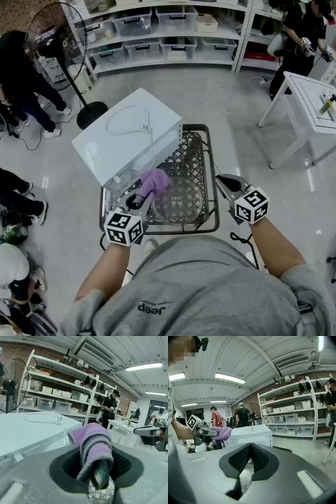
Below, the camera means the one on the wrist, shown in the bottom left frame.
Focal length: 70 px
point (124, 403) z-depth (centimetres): 373
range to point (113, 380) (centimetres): 282
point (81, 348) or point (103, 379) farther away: point (103, 379)
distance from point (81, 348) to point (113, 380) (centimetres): 216
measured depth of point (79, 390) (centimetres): 240
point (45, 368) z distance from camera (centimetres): 169
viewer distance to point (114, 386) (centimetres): 297
